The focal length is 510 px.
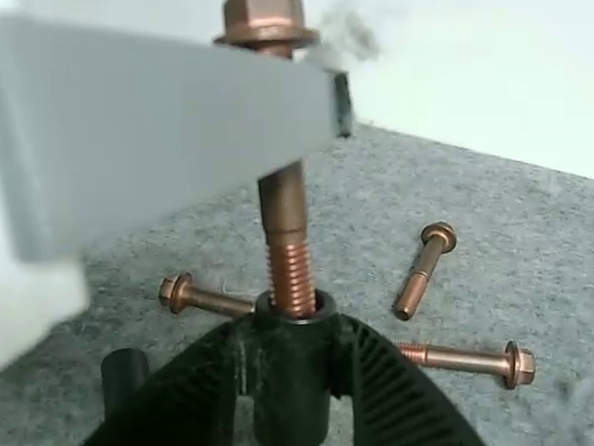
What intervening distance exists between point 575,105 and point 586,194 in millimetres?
66

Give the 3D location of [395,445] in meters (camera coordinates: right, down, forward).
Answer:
(0.016, 0.037, 0.084)

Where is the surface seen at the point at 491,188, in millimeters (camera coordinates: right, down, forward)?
(142, -25, 369)

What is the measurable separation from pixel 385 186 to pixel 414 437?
287 mm

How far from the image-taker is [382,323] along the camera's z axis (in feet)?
0.811

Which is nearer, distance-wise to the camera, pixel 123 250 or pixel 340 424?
pixel 340 424

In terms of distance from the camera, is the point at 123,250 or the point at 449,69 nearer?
the point at 123,250

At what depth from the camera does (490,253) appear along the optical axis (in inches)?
11.87

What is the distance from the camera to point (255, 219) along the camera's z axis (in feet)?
1.038

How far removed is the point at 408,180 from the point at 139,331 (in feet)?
0.717

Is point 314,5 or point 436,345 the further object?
point 314,5

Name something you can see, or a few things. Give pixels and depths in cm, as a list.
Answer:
- black sleeve (289, 404): 11.7 cm

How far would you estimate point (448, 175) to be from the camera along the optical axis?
1.260 ft

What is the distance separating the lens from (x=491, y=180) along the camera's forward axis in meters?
0.380

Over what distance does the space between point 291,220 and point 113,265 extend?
0.619 ft

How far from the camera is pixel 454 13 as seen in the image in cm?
38.5

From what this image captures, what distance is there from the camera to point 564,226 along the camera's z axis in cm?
33.2

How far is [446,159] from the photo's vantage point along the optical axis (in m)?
0.406
